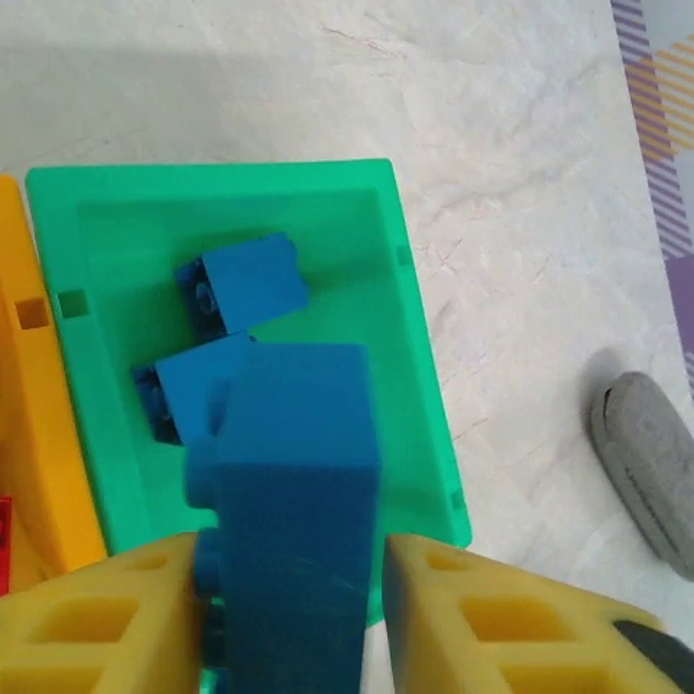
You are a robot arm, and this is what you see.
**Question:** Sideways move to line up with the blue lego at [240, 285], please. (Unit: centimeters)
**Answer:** Left by 2.0 cm.

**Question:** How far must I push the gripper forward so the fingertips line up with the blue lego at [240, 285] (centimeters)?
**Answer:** 13.3 cm.

